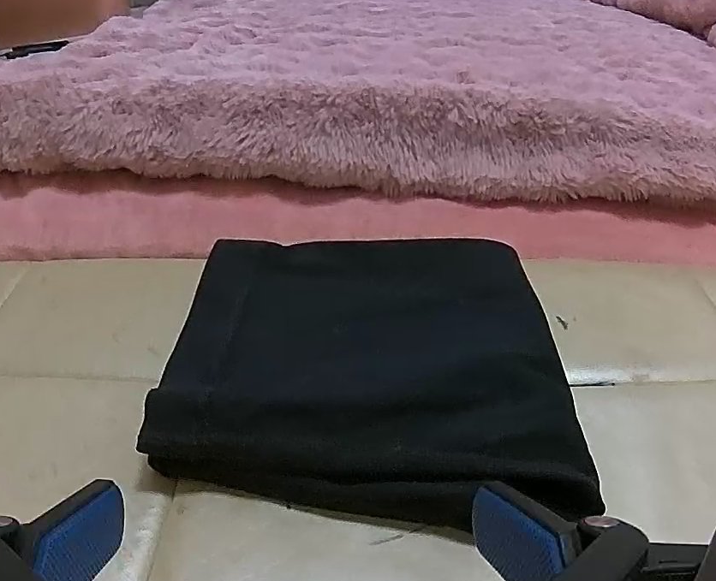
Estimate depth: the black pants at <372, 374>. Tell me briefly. Looking through the camera, the black pants at <372, 374> is about 13.7 in away.
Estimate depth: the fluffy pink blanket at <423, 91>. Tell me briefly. Looking through the camera, the fluffy pink blanket at <423, 91> is about 21.9 in away.
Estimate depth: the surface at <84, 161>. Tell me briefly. Looking through the camera, the surface at <84, 161> is about 21.7 in away.
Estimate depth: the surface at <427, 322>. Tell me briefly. Looking through the camera, the surface at <427, 322> is about 15.4 in away.
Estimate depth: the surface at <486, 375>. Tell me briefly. Looking through the camera, the surface at <486, 375> is about 13.7 in away.
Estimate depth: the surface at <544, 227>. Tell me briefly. Looking through the camera, the surface at <544, 227> is about 21.8 in away.
